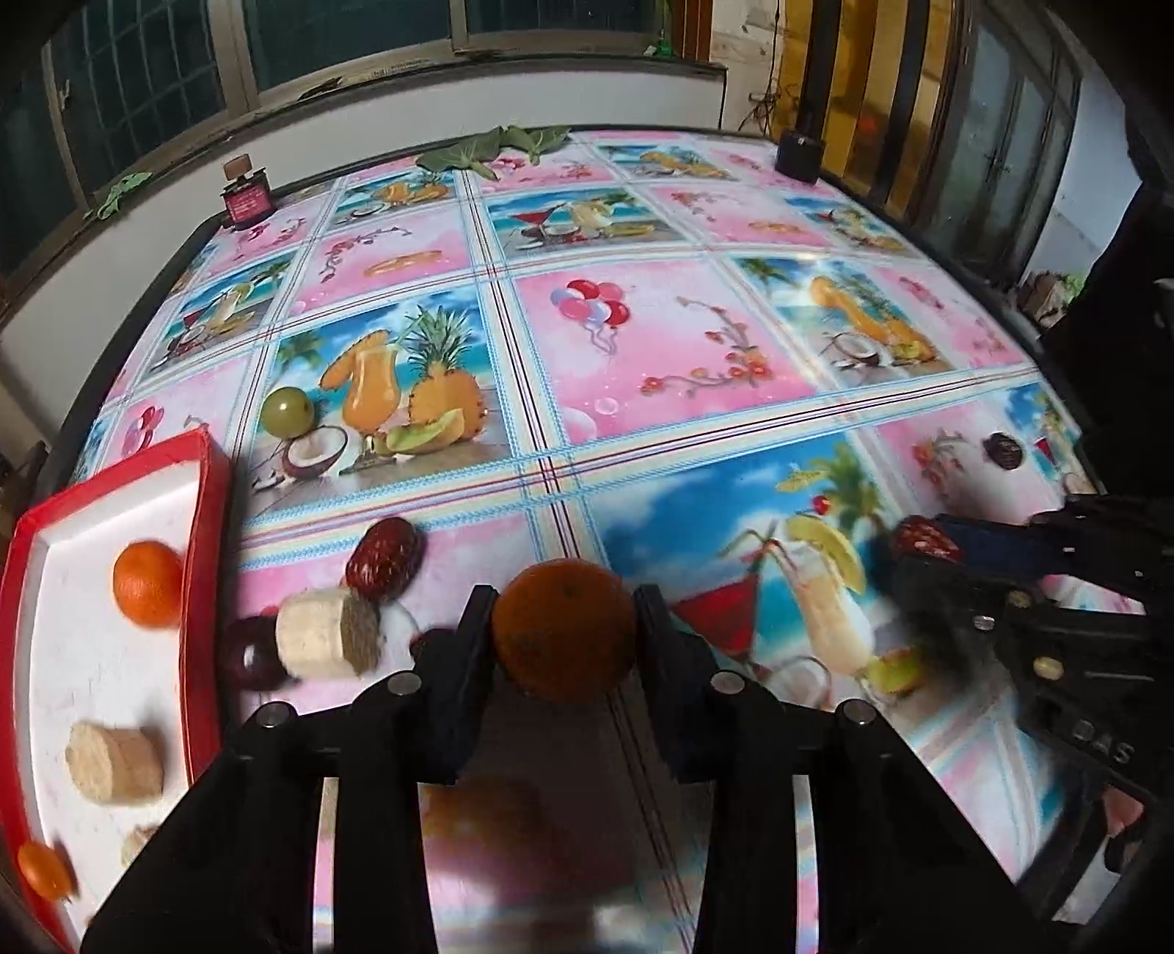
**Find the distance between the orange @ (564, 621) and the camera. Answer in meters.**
0.098

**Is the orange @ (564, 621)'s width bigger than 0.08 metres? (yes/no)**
No.

